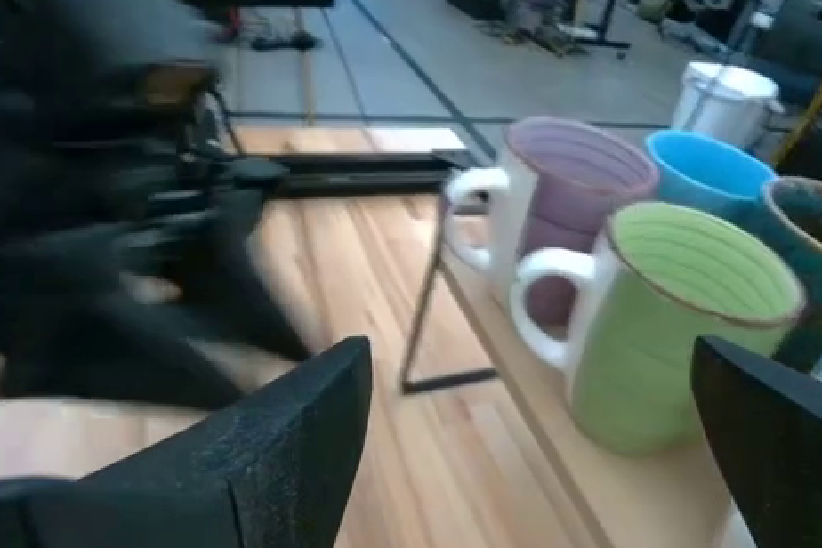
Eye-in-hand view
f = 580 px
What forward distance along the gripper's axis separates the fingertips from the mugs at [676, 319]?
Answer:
About 9.9 centimeters
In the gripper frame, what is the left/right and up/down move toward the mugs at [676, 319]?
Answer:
Right: 6.2 centimeters, down: 4.2 centimeters
